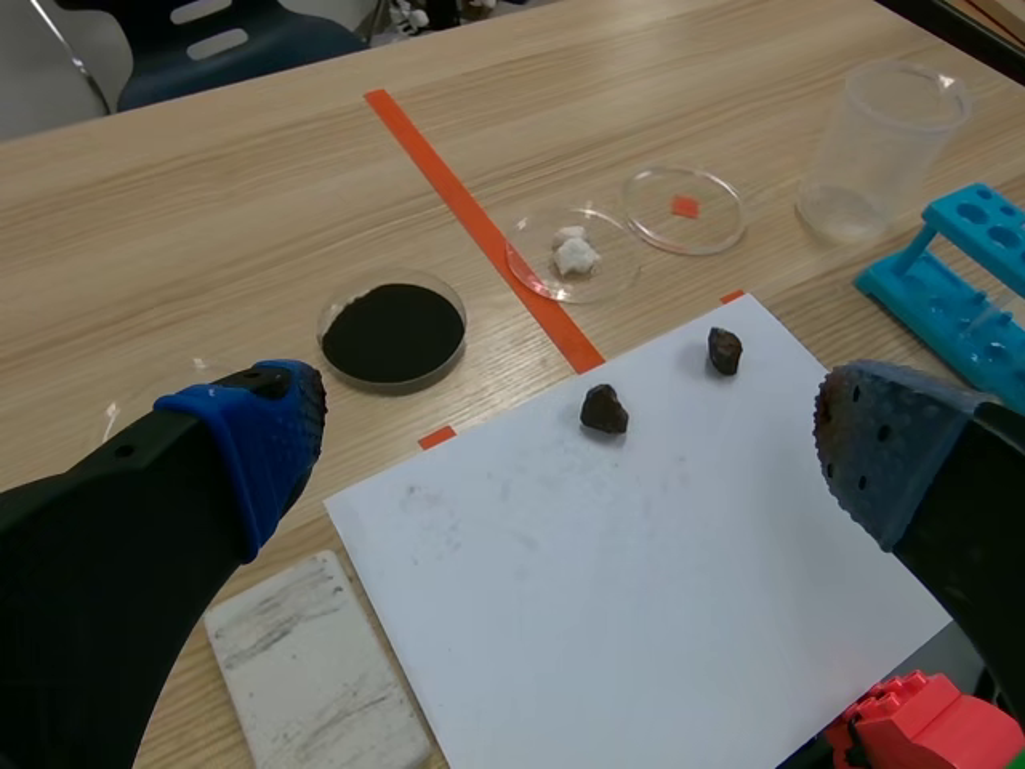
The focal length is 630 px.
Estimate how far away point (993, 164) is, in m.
0.512
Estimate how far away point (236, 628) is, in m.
0.273
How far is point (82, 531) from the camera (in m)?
0.066
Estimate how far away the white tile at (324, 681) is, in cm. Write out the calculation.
Physical size ≈ 6.4 cm
Edge pixels: (239, 721), (388, 652)
Size in the image = √((388 − 239)² + (721 − 652)²) = 164 px
Distance from the camera = focal length × physical size ÷ size in the image = 630 × 6.4 ÷ 164 = 24.6 cm
